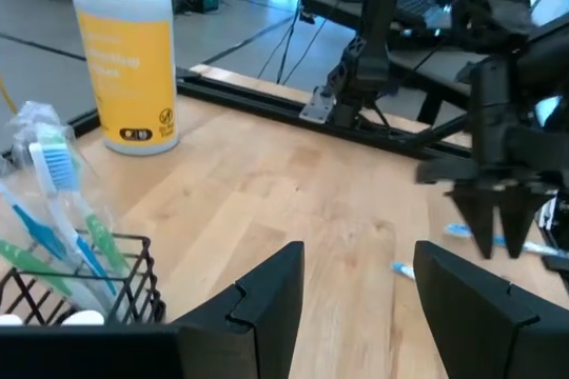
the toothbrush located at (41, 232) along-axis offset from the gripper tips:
9.7 centimeters
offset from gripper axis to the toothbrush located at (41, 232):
left by 19.3 centimeters, down by 4.2 centimeters
